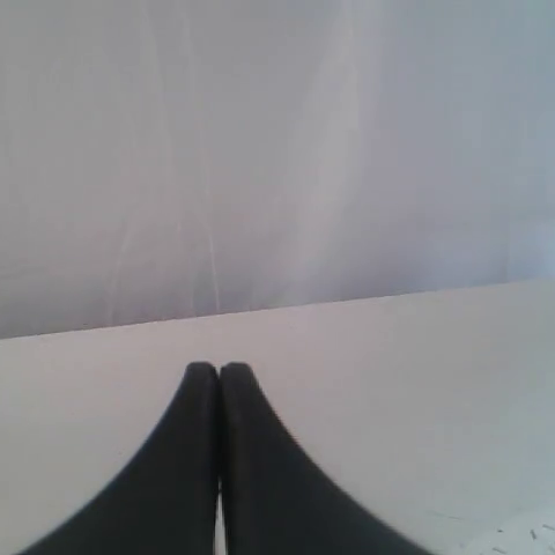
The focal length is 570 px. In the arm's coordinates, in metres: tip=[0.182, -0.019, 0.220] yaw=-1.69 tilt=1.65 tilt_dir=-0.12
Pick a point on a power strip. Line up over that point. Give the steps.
Power strip: at (535, 534)
Going straight down, the gripper lands: below the image
Error right in the image ≈ 0.200 m
Error up in the image ≈ 0.194 m
Image right, in the arm's axes = (cos(yaw), sin(yaw)) = (cos(-1.69), sin(-1.69)) = (-0.119, -0.993)
Image up, in the arm's axes = (-sin(yaw), cos(yaw)) = (0.993, -0.119)
Move = error right × image right + error up × image up = 0.200 × (-0.119, -0.993) + 0.194 × (0.993, -0.119) = (0.169, -0.222) m
Goal = tip + move = (0.182, -0.019) + (0.169, -0.222) = (0.351, -0.241) m
Length of the move = √(0.169² + (-0.222)²) = 0.279 m
Lined up already (within 0.02 m)? 0.279 ≥ 0.02, so no
